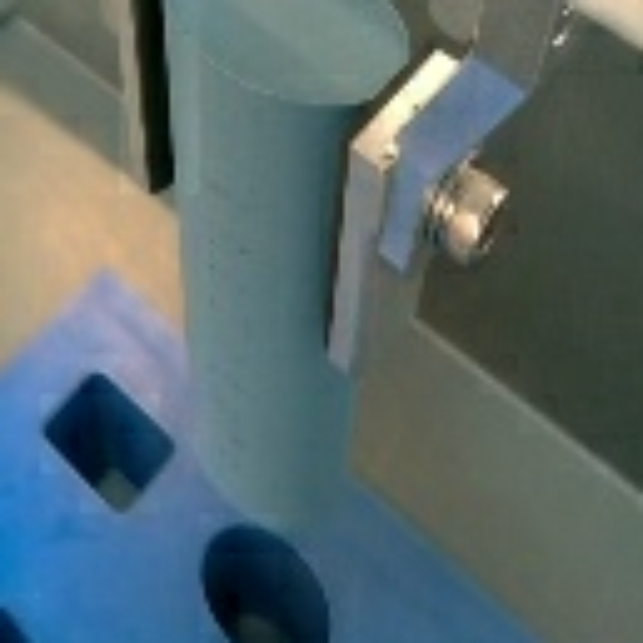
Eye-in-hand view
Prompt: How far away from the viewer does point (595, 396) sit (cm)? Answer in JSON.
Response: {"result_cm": 32.7}

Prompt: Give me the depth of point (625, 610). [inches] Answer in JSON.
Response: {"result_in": 11.9}

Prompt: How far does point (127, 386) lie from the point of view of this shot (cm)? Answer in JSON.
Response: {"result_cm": 27.7}

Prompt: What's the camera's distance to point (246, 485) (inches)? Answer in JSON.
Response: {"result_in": 6.7}

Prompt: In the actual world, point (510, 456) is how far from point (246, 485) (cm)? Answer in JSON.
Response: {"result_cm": 19.0}

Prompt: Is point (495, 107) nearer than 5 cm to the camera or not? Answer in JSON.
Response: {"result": false}

